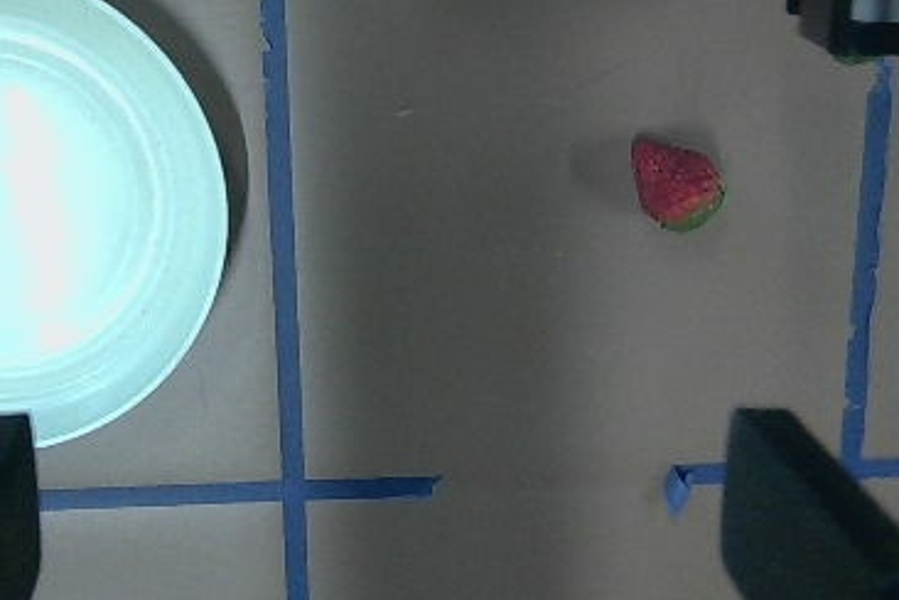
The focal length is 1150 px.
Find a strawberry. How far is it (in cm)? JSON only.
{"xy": [676, 183], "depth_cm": 43.6}
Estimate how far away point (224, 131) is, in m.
0.459
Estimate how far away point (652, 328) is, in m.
0.478
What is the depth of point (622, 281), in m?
0.473
